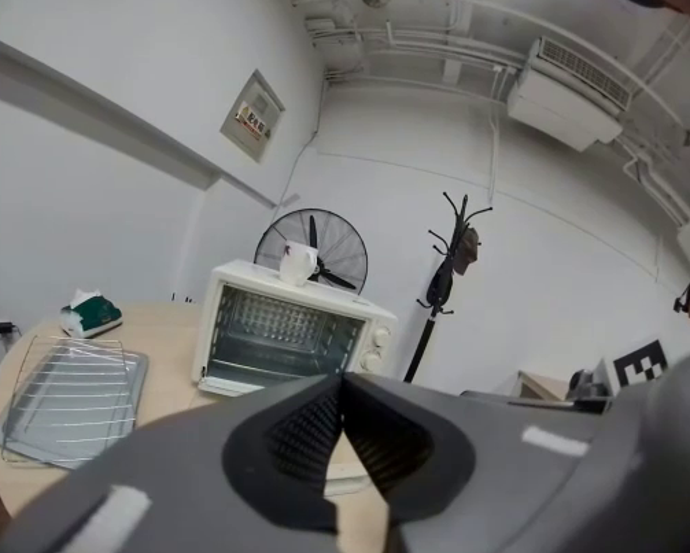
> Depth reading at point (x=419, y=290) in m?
around 1.58 metres
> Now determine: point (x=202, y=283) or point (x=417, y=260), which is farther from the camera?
point (x=417, y=260)
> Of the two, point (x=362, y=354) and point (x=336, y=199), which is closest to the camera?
point (x=362, y=354)
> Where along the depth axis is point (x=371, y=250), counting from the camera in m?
around 1.66 metres
